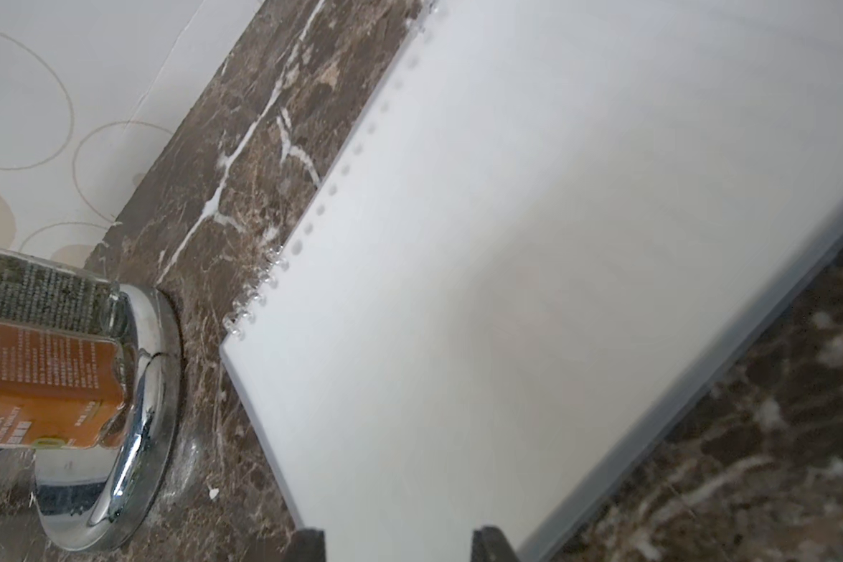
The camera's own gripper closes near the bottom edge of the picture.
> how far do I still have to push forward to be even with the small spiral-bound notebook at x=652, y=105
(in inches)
3.1
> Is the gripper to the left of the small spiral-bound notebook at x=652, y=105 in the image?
Yes
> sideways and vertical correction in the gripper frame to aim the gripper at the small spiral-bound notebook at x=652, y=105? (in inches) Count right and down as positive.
(2.8, -2.7)
